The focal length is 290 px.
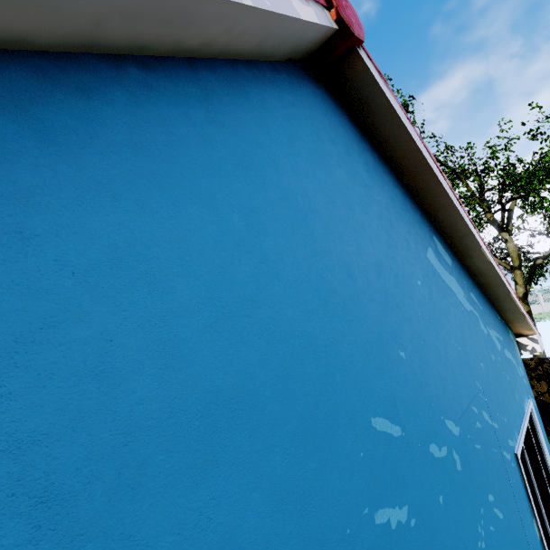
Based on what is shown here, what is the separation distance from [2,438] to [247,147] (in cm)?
137

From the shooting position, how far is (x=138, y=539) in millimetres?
765

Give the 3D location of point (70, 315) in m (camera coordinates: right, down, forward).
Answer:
(-0.55, 0.11, 0.78)

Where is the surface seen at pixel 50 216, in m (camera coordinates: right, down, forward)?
(-0.63, -0.16, 0.80)

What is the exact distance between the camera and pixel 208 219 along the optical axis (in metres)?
1.18

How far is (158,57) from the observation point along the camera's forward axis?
1.20 m

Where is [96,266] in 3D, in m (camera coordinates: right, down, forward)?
(-0.53, -0.03, 0.85)

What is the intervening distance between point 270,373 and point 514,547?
10.9 feet

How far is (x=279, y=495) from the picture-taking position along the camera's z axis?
109cm

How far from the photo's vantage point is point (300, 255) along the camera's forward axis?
1539 millimetres

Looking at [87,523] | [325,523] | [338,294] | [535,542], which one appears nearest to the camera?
[87,523]

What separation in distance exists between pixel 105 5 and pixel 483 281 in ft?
16.4

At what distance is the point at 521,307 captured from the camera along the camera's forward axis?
4.75 meters

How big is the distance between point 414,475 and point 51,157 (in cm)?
236

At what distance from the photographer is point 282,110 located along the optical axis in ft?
5.81

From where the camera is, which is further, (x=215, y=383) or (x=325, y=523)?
(x=325, y=523)

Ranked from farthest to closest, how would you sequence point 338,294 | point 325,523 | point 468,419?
point 468,419, point 338,294, point 325,523

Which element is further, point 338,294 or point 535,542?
point 535,542

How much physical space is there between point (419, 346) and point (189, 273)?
6.54 ft

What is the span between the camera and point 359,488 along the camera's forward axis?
4.61 ft

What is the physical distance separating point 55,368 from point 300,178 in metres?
1.46

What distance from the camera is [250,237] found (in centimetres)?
131

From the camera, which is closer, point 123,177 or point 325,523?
point 123,177
